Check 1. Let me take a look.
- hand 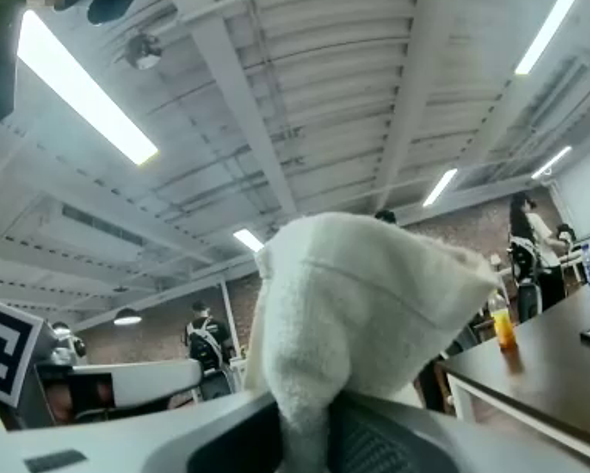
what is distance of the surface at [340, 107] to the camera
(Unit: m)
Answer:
2.34 metres or so.
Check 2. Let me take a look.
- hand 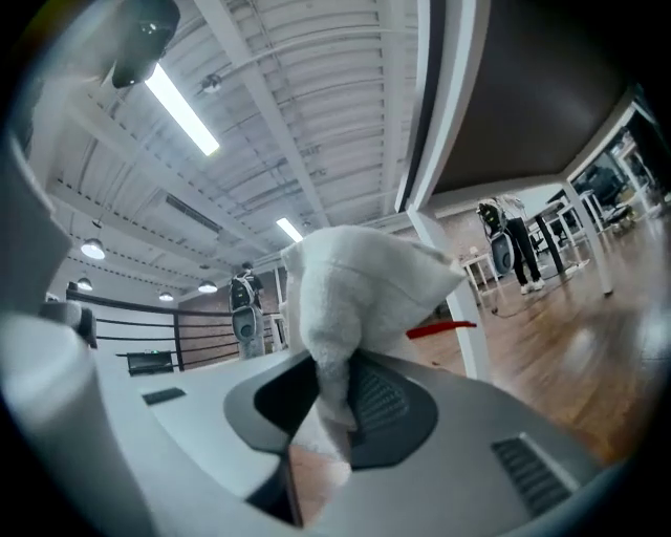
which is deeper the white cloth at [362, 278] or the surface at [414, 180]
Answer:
The surface at [414, 180], I'd say.
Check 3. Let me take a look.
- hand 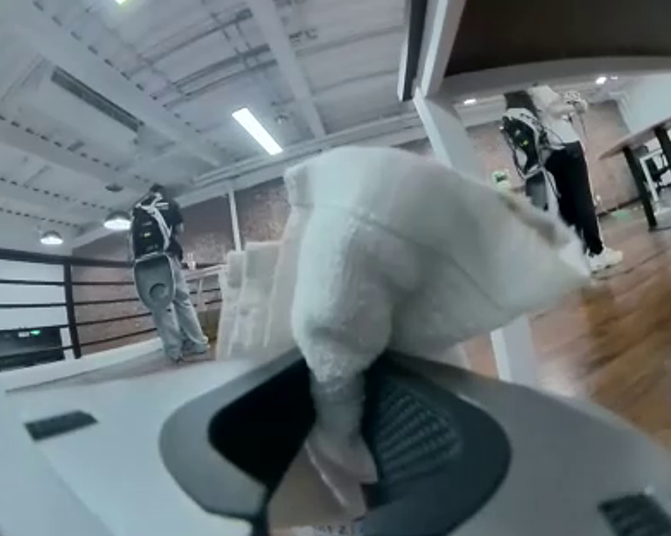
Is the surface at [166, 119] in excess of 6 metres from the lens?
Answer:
No.
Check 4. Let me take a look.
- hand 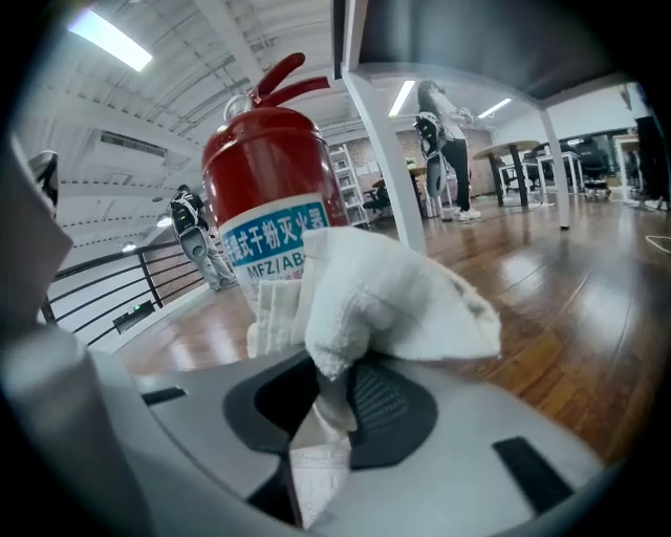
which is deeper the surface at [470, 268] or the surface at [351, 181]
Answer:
The surface at [351, 181], by depth.
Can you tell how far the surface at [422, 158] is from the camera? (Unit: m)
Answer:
Somewhere near 3.68 metres.
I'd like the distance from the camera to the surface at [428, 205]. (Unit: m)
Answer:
Depth: 2.09 metres.
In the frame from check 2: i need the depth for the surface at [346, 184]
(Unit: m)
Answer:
I'd say 3.20 metres.
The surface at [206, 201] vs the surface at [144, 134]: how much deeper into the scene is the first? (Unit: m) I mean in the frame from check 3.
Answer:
1.57 metres behind.
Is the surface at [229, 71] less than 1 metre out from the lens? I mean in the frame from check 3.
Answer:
No.
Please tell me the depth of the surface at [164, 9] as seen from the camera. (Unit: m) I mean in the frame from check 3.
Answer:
Depth: 1.36 metres.
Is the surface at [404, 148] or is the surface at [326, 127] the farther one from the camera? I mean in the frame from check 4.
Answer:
The surface at [404, 148] is deeper.
